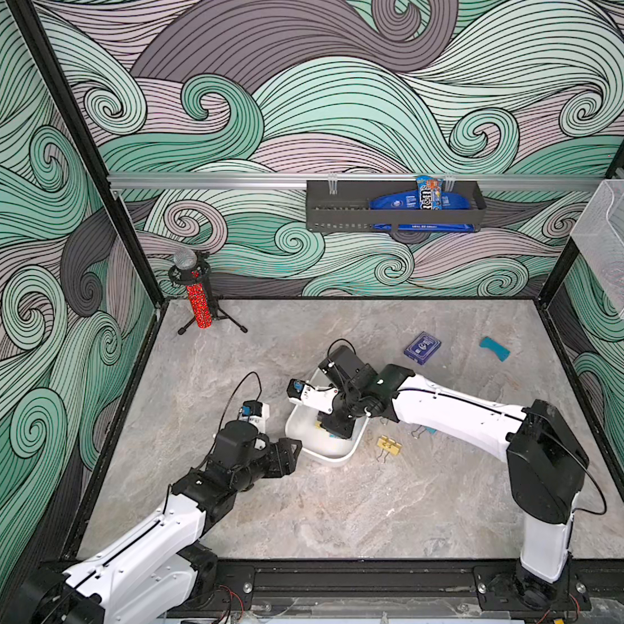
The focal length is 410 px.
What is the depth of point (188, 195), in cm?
102.5
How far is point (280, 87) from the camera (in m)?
0.836
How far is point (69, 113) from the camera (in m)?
0.844
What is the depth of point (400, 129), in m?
0.900
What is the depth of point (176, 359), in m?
1.090
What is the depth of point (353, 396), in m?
0.702
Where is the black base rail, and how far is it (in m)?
(485, 589), 0.740 m
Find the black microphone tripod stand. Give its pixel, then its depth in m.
(199, 275), 0.955 m
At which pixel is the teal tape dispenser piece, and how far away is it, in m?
(502, 353), 1.100 m
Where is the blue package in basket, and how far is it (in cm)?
(431, 195), 91.8 cm
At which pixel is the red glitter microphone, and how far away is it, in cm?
(201, 311), 104.6 cm
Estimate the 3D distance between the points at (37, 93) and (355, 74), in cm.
61.3
